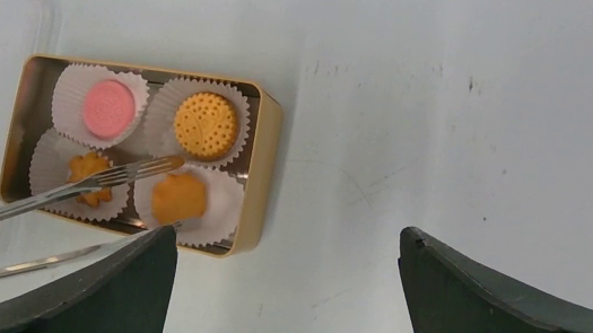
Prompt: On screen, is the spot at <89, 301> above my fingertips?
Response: no

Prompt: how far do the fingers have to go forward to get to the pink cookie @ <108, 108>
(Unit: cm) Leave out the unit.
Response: 18.1

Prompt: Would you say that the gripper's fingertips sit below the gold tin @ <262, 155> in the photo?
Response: yes

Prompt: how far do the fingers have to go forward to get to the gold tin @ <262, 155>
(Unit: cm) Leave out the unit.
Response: 11.9

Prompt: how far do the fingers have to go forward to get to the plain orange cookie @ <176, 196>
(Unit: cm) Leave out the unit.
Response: 11.2

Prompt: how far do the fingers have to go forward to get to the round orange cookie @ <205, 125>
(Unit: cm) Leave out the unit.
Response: 15.4

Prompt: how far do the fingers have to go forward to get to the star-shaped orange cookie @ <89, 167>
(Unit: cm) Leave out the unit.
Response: 14.6

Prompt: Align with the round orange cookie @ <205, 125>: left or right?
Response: left

